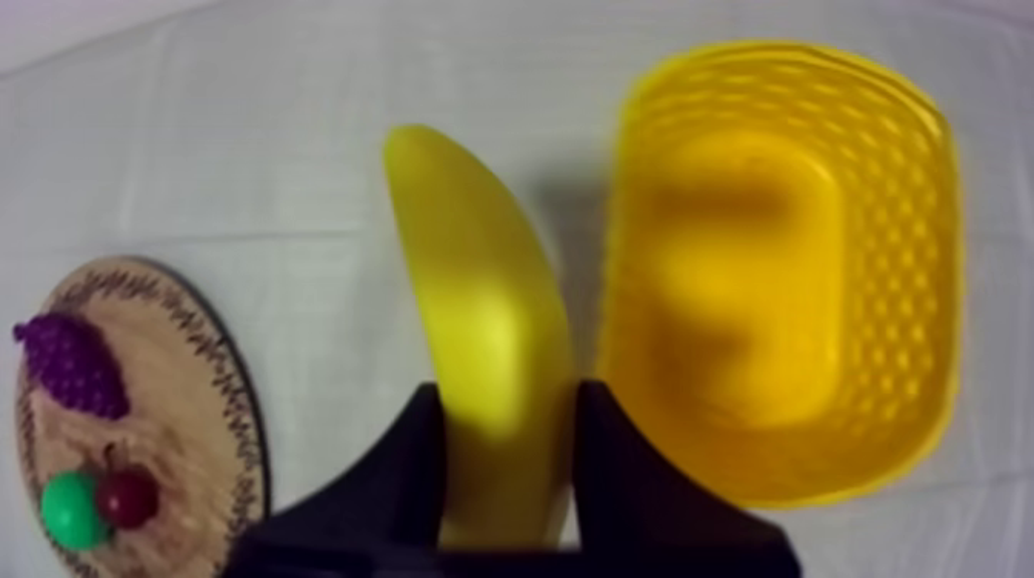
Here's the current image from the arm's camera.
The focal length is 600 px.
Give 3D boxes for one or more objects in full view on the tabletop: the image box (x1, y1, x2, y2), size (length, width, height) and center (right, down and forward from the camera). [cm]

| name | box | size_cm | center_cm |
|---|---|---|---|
| yellow plastic basket | [597, 43, 962, 507] | [21.0, 17.5, 10.2] | [13.2, -0.6, 29.0] |

